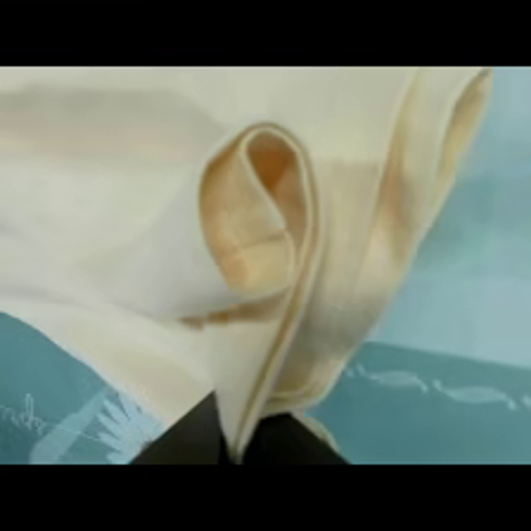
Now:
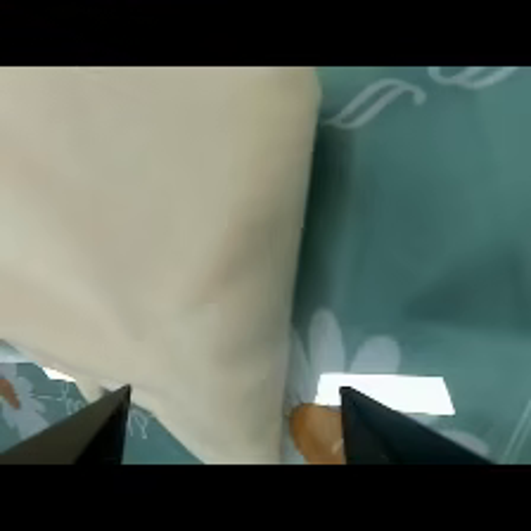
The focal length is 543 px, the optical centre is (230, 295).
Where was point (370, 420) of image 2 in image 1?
on the gripper
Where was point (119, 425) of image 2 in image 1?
on the gripper
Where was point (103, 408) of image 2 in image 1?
on the gripper
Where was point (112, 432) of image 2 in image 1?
on the gripper
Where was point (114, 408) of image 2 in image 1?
on the gripper
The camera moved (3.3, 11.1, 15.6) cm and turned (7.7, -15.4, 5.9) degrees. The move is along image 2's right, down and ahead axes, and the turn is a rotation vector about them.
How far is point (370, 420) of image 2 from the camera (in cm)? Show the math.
Same point in image 1: it moves with the camera, so can't triangulate
Estimated depth ≈ 16.4 cm
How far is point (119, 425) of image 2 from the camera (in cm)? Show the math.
Same point in image 1: it moves with the camera, so can't triangulate
Estimated depth ≈ 17.9 cm
